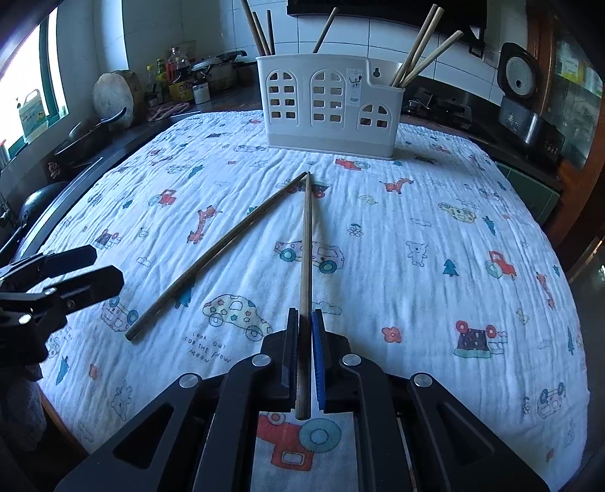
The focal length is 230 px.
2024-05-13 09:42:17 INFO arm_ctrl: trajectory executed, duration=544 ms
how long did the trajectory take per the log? It took 544 ms.
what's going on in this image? A black gripper is over two chopsticks lying on a cartoon-print cloth, with a white holder of more chopsticks behind them in a kitchen.
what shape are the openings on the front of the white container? They're arched like windows, each split into small panes.
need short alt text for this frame Gripper and chopsticks on patterned cloth
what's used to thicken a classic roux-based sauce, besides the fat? Flour
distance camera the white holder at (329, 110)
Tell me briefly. Measured from the camera, the white holder at (329, 110) is 25.5 cm away.
